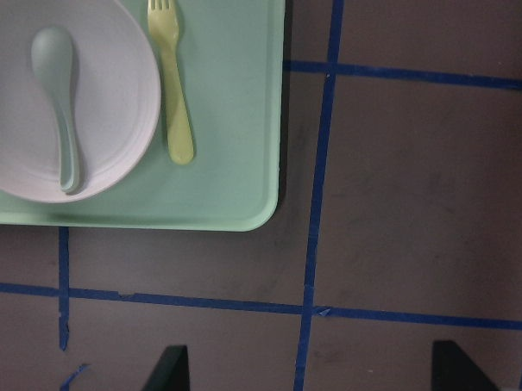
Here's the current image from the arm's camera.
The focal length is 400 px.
Query: Please state the horizontal and vertical adjustment that aligns the gripper's axis with the plate at (x=116, y=75). Reply in plain English.
Result: Adjust 6.2 inches to the left and 6.1 inches up.
Query: Which horizontal and vertical shift centers the end effector on the fork? Reply in plain English.
Result: Needs 4.5 inches to the left and 7.7 inches up to point at the fork.
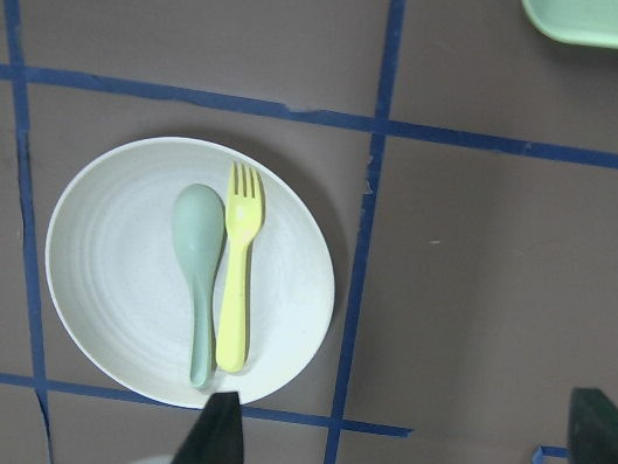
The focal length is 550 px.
Query: Please state the horizontal and vertical adjustment that aligns the gripper's axis with the fork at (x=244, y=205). Reply in plain English.
Result: Adjust 3.8 inches to the left and 1.5 inches up.
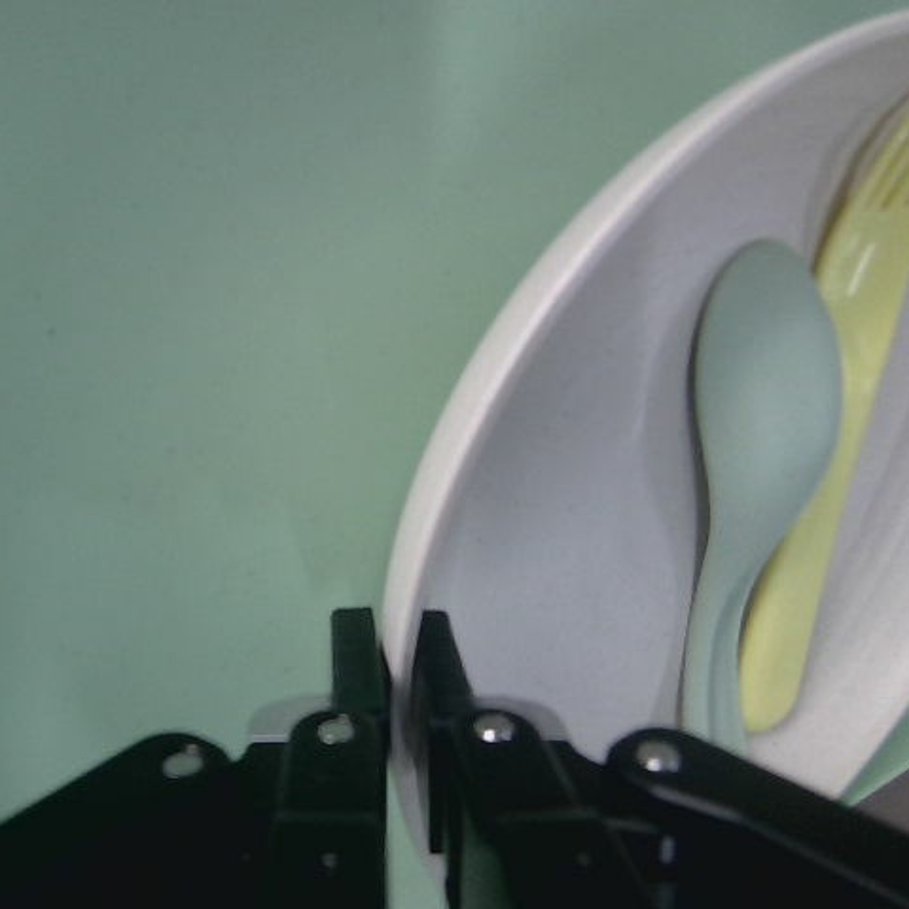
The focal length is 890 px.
Query: Please state the horizontal and vertical adjustment that aligns the gripper's axis with the fork. Reply in plain English.
Result: Adjust 3.8 inches to the right and 2.8 inches up.
